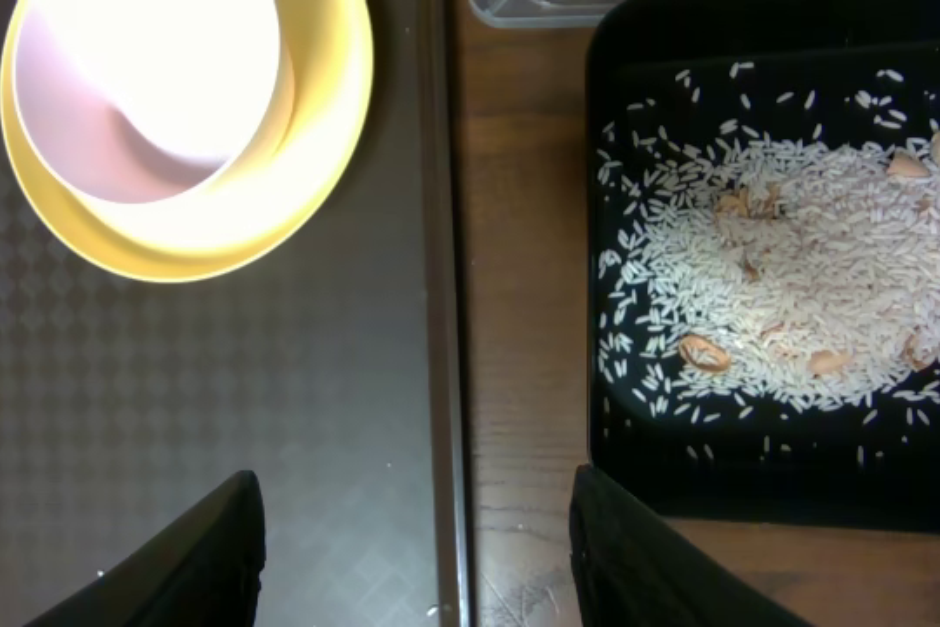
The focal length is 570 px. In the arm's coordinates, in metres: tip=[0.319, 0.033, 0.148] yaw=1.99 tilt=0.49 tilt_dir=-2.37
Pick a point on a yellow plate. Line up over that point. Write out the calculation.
Yellow plate: pixel (321, 190)
Spot straight below the gripper: (471, 401)
Offset right in the picture ≈ -0.067 m
Offset up in the picture ≈ 0.093 m
Picture right, in the arm's axes = (cos(yaw), sin(yaw)) = (cos(1.99), sin(1.99)) = (-0.407, 0.913)
Picture up, in the arm's axes = (-sin(yaw), cos(yaw)) = (-0.913, -0.407)
Move = offset right × picture right + offset up × picture up = -0.067 × (-0.407, 0.913) + 0.093 × (-0.913, -0.407) = (-0.058, -0.099) m
Target = tip + move = (0.319, 0.033) + (-0.058, -0.099) = (0.261, -0.066) m
Distance to move = √((-0.058)² + (-0.099)²) = 0.115 m
Already lined up (within 0.02 m)? 0.115 ≥ 0.02, so no
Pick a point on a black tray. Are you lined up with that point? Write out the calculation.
Black tray: pixel (759, 471)
Spot straight below the gripper: (471, 401)
Offset right in the picture ≈ 0.115 m
Offset up in the picture ≈ -0.024 m
Picture right, in the arm's axes = (cos(yaw), sin(yaw)) = (cos(1.99), sin(1.99)) = (-0.407, 0.913)
Picture up, in the arm's axes = (-sin(yaw), cos(yaw)) = (-0.913, -0.407)
Move = offset right × picture right + offset up × picture up = 0.115 × (-0.407, 0.913) + (-0.024) × (-0.913, -0.407) = (-0.025, 0.115) m
Target = tip + move = (0.319, 0.033) + (-0.025, 0.115) = (0.294, 0.148) m
Distance to move = √((-0.025)² + 0.115²) = 0.118 m
Lined up (within 0.02 m)? 0.118 ≥ 0.02, so no
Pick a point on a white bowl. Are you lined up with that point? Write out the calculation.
White bowl: pixel (141, 79)
Spot straight below the gripper: (471, 401)
Offset right in the picture ≈ -0.160 m
Offset up in the picture ≈ 0.154 m
Picture right, in the arm's axes = (cos(yaw), sin(yaw)) = (cos(1.99), sin(1.99)) = (-0.407, 0.913)
Picture up, in the arm's axes = (-sin(yaw), cos(yaw)) = (-0.913, -0.407)
Move = offset right × picture right + offset up × picture up = -0.160 × (-0.407, 0.913) + 0.154 × (-0.913, -0.407) = (-0.075, -0.209) m
Target = tip + move = (0.319, 0.033) + (-0.075, -0.209) = (0.244, -0.176) m
Distance to move = √((-0.075)² + (-0.209)²) = 0.222 m
Lined up (within 0.02 m)? 0.222 ≥ 0.02, so no
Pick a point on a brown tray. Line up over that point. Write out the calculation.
Brown tray: pixel (291, 438)
Spot straight below the gripper: (471, 401)
Offset right in the picture ≈ -0.084 m
Offset up in the picture ≈ -0.018 m
Picture right, in the arm's axes = (cos(yaw), sin(yaw)) = (cos(1.99), sin(1.99)) = (-0.407, 0.913)
Picture up, in the arm's axes = (-sin(yaw), cos(yaw)) = (-0.913, -0.407)
Move = offset right × picture right + offset up × picture up = -0.084 × (-0.407, 0.913) + (-0.018) × (-0.913, -0.407) = (0.051, -0.069) m
Target = tip + move = (0.319, 0.033) + (0.051, -0.069) = (0.370, -0.036) m
Distance to move = √(0.051² + (-0.069)²) = 0.086 m
Already lined up (within 0.02 m)? 0.086 ≥ 0.02, so no
